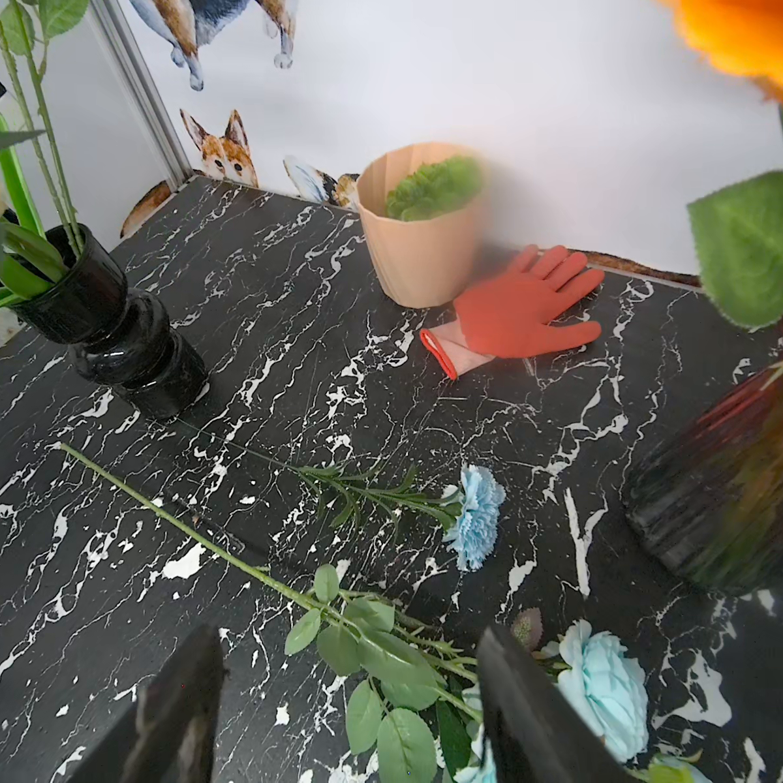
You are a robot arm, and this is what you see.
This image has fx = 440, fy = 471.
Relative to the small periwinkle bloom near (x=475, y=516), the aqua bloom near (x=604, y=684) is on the right in the image.
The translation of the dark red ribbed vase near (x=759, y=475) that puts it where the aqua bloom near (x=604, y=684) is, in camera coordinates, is 7.2 cm left, 11.5 cm down and 1.8 cm forward.
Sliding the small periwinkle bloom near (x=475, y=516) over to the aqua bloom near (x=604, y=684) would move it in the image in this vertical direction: down.
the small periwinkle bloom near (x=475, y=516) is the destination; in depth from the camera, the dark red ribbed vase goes farther
